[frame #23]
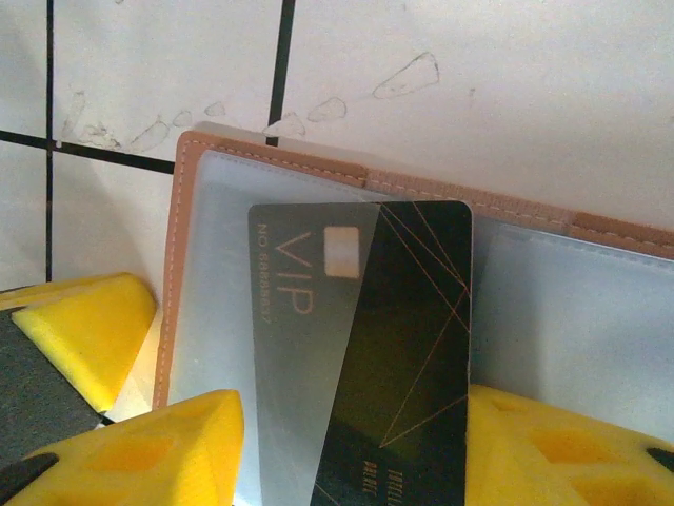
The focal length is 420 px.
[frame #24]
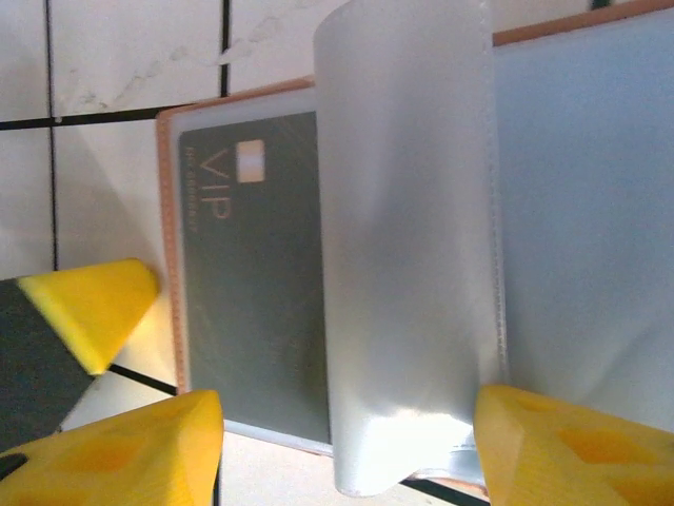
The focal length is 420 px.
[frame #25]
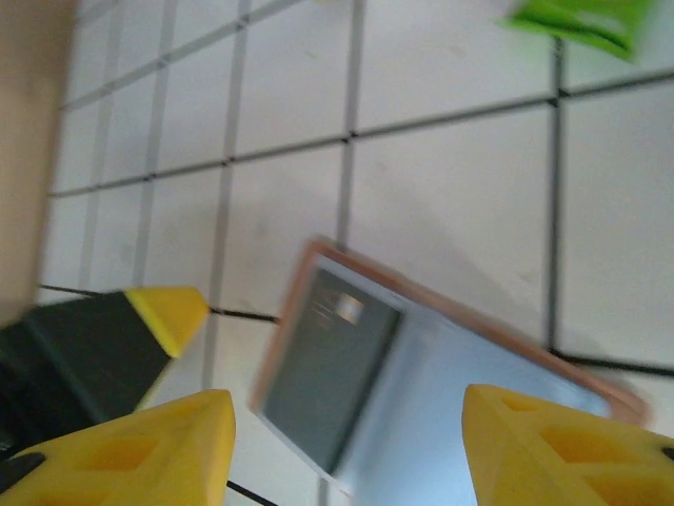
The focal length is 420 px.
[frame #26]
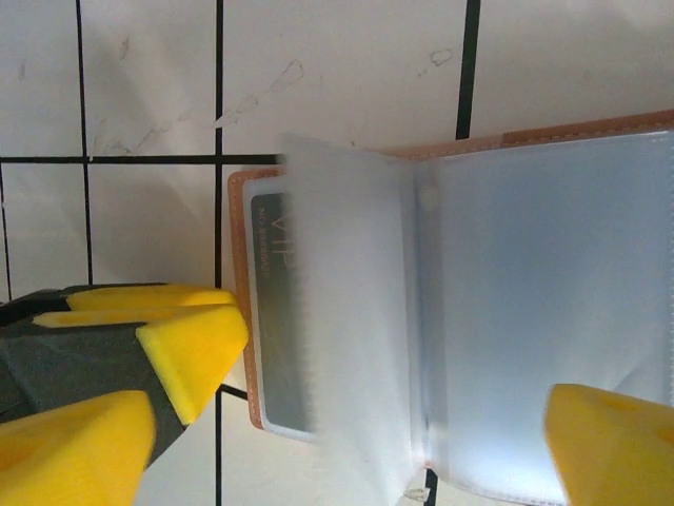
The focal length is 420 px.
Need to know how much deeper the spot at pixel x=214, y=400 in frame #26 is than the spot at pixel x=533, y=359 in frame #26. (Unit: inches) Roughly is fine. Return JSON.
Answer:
{"answer_in": 3}
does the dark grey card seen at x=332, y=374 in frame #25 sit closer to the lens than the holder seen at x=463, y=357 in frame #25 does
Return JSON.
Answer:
{"answer": false}
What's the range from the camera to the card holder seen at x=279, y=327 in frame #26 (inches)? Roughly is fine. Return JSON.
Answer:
{"answer_in": 6}
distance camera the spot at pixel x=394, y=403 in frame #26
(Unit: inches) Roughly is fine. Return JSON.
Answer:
{"answer_in": 5}
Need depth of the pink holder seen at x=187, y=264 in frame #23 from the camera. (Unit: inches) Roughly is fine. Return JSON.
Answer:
{"answer_in": 5}
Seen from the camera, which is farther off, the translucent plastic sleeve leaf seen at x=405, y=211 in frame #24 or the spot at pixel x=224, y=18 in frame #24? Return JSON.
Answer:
{"answer": "spot at pixel x=224, y=18 in frame #24"}
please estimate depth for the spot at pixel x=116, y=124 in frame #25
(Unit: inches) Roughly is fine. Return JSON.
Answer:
{"answer_in": 15}
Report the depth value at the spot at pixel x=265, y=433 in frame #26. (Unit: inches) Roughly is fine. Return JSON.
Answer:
{"answer_in": 7}
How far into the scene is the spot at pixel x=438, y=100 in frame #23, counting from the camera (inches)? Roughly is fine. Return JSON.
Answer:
{"answer_in": 4}
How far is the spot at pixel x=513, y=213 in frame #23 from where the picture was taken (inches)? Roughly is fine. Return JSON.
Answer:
{"answer_in": 3}
